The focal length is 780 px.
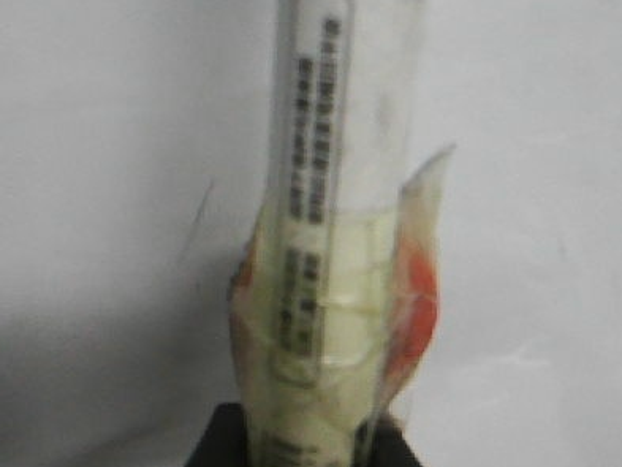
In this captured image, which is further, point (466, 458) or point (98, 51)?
point (466, 458)

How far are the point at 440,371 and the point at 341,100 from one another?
10.1cm

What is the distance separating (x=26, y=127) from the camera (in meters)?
0.12

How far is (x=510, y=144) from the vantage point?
0.457 feet

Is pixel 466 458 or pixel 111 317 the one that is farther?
pixel 466 458

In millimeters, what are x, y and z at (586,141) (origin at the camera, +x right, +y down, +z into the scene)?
(50, -17, 142)

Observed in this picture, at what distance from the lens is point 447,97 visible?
13.3 cm

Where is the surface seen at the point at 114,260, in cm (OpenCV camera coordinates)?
(-3.4, 0.5, 13.5)

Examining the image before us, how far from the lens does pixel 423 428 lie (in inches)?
6.64

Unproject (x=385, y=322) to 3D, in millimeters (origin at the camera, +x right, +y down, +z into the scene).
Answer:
(8, 10, 88)

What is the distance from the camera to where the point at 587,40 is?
0.436 feet

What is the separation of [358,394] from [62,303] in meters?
0.07

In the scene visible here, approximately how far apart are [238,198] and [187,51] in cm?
2.6

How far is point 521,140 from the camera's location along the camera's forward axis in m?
0.14

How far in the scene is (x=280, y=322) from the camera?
8.6 cm

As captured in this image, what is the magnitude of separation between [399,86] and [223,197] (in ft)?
0.20

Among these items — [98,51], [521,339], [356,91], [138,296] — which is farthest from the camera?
[521,339]

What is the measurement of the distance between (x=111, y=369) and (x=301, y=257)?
7.7 centimetres

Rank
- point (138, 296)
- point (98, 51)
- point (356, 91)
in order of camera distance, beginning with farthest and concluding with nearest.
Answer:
point (138, 296) → point (98, 51) → point (356, 91)

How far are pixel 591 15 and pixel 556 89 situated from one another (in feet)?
0.04

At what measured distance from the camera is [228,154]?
12.9 cm

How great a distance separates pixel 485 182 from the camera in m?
0.14
